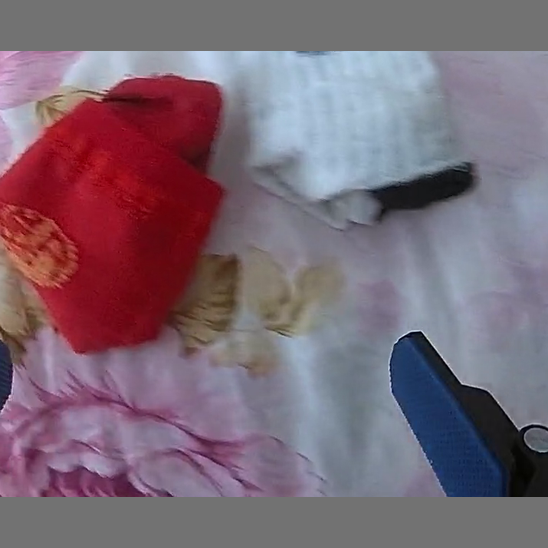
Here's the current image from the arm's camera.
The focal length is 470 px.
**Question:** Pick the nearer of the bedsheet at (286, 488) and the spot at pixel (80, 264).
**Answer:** spot at pixel (80, 264)

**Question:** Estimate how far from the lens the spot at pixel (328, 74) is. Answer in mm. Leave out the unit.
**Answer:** 139

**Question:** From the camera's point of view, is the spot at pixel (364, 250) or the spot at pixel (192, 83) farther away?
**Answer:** spot at pixel (364, 250)

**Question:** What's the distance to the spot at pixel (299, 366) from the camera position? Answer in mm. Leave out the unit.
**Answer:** 164

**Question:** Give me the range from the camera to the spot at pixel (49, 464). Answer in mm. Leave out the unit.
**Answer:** 152

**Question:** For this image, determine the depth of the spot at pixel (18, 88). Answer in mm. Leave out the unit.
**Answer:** 164

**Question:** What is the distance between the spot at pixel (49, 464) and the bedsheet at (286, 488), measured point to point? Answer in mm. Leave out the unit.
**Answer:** 88

